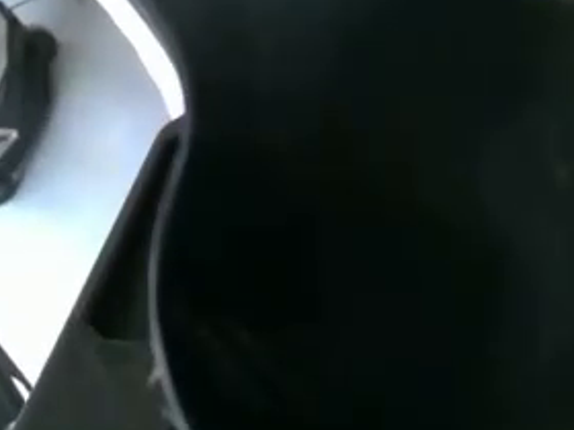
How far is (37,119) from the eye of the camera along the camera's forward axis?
199.5 centimetres

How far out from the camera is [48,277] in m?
1.855

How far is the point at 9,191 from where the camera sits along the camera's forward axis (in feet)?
6.715

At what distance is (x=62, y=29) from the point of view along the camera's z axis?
2.149 meters

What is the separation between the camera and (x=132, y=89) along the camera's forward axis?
6.080ft

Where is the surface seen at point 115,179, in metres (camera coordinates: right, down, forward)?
(-0.463, -0.098, 1.787)

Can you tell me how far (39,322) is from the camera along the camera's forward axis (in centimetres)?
183.2

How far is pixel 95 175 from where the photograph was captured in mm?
1843

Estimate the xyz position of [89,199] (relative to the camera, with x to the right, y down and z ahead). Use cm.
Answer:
(-54.8, -4.4, 183.1)

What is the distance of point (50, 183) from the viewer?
1.975 m

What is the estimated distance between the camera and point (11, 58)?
187.2cm
